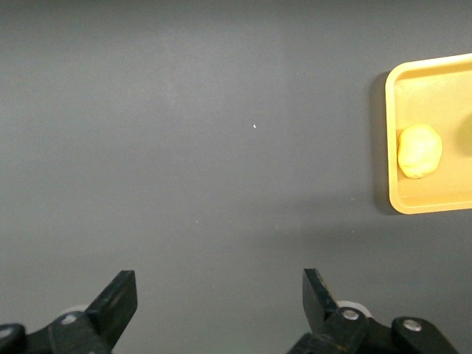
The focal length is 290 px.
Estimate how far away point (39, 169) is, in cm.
57.5
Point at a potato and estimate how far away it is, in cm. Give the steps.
Position in the image: (420, 150)
Endpoints: (420, 124), (420, 178)
Apparent span = 178 - 124 = 54 px
Physical span ≈ 9.1 cm
Depth = focal length * physical span / apparent span = 290 * 9.1 / 54 = 48.9 cm
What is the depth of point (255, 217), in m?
0.561
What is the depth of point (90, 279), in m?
0.610
